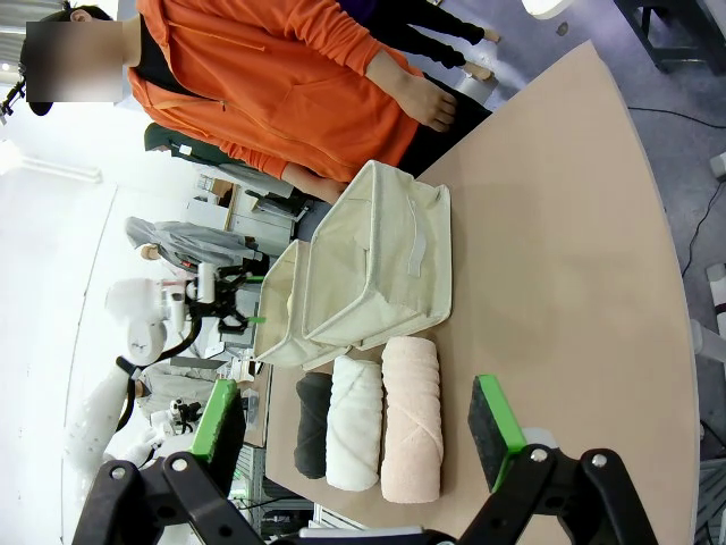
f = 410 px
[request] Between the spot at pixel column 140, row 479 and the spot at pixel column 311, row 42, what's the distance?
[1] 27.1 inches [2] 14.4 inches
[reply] [1]
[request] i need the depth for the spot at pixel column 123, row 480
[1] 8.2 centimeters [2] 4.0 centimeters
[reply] [1]
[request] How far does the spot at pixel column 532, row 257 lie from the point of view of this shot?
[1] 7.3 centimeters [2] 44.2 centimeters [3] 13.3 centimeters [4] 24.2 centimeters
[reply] [2]
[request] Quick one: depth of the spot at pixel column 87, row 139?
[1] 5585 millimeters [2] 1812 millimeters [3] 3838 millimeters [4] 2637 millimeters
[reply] [3]
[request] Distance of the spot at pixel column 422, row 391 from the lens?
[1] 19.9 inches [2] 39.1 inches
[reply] [1]
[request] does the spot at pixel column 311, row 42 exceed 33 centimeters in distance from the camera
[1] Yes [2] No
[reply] [1]
